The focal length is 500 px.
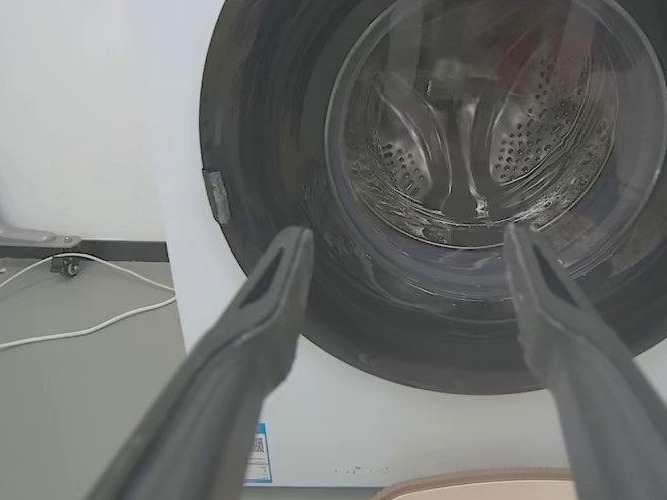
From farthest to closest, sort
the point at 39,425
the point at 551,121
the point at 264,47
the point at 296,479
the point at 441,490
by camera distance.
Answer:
the point at 39,425 > the point at 296,479 > the point at 441,490 > the point at 551,121 > the point at 264,47

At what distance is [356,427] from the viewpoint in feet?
1.984

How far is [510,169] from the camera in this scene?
479 millimetres

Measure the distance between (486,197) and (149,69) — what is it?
1.088ft

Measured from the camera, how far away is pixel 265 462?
0.650 m

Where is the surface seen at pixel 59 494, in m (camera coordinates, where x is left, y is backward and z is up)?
(0.361, -0.735, -0.325)

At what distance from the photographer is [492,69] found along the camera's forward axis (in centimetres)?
42.3

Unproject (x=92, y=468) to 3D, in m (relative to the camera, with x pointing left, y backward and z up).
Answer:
(0.325, -0.746, -0.295)

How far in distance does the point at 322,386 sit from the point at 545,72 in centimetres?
40.8

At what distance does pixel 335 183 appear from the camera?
47.1 cm

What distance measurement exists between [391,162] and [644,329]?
30.0 cm

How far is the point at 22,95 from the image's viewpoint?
1066mm

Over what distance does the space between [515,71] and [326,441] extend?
473mm

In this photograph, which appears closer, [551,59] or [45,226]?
[551,59]

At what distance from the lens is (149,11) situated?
401 mm

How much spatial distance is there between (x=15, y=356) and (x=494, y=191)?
0.921 meters

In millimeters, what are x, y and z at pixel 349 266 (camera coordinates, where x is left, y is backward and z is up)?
(-15, -479, -15)

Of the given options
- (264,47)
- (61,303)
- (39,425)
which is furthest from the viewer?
(61,303)

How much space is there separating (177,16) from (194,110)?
0.245ft

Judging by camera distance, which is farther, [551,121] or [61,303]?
[61,303]

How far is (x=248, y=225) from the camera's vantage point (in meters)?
0.450

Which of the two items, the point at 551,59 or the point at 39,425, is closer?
the point at 551,59

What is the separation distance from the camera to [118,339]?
3.328ft
